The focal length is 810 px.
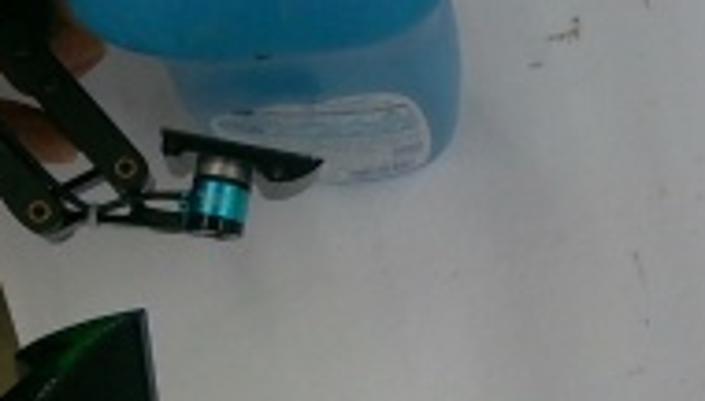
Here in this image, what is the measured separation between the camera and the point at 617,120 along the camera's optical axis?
311 mm

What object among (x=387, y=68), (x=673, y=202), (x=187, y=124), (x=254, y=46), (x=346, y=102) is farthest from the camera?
(x=187, y=124)

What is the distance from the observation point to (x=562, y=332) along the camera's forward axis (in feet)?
0.984

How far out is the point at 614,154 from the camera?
0.309 metres

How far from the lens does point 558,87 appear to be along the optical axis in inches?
12.41

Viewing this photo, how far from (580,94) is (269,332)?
152mm

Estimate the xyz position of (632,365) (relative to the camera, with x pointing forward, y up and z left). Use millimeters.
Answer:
(295, -63, -107)

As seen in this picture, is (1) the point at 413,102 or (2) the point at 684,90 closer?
(1) the point at 413,102

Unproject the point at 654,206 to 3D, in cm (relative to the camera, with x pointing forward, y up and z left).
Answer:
(30.4, -0.2, -11.7)

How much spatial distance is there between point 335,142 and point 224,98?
0.054 m

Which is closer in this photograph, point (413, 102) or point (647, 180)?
point (413, 102)

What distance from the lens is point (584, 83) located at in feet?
1.031

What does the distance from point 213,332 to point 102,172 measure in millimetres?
116

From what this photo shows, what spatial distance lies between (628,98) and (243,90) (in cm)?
17.6

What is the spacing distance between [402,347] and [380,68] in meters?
0.148

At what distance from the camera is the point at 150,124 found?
0.329 m

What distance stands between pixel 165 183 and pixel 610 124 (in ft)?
0.573

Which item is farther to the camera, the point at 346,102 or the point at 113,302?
the point at 113,302

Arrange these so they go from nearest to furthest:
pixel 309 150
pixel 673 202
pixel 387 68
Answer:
pixel 387 68 → pixel 309 150 → pixel 673 202

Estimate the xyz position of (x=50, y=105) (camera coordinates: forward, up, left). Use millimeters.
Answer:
(215, 23, 75)

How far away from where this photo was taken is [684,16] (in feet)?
1.032

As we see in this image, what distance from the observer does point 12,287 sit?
325mm

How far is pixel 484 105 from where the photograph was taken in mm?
316
